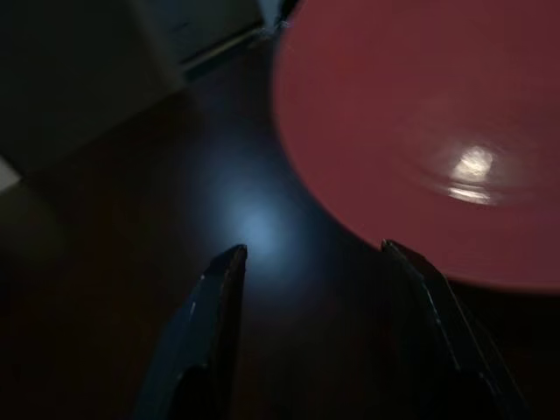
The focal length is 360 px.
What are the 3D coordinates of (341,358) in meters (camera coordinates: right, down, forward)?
(0.029, 0.074, 0.176)

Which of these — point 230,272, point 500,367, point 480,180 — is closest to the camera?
point 500,367

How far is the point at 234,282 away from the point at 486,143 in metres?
0.14

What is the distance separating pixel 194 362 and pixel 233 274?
2.5cm

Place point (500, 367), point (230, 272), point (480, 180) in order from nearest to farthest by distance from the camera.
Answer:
point (500, 367), point (230, 272), point (480, 180)

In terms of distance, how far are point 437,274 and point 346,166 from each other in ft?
0.30

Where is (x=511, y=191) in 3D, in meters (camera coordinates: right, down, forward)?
(0.094, -0.007, 0.146)

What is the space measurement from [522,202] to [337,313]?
0.10m

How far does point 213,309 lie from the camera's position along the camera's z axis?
7.5cm

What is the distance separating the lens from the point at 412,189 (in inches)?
6.34

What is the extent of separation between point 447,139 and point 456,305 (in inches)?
4.72

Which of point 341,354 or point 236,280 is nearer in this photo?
point 236,280

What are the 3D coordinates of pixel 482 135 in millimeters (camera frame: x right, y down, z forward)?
(93, -35, 166)

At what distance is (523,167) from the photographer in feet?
0.49

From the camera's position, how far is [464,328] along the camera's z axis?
70 millimetres

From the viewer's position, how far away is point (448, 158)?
6.58 inches

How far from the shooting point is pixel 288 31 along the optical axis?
20.1cm

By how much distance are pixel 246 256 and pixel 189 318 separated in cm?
3.4

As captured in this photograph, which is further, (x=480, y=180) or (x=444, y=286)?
(x=480, y=180)

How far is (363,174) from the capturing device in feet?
0.54

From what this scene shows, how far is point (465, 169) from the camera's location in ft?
0.53

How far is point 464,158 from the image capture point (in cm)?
16.4

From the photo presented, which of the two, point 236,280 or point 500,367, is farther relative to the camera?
point 236,280
